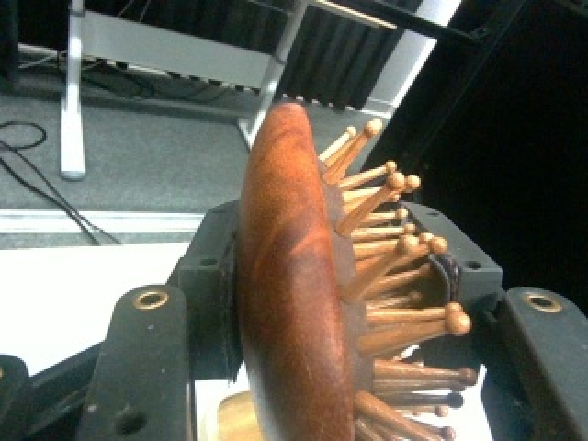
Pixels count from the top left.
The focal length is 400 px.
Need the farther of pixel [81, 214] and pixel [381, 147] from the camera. pixel [381, 147]
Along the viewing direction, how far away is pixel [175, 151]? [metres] 1.56 m
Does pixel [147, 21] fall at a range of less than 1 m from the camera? no
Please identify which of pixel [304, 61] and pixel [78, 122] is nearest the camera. pixel [78, 122]
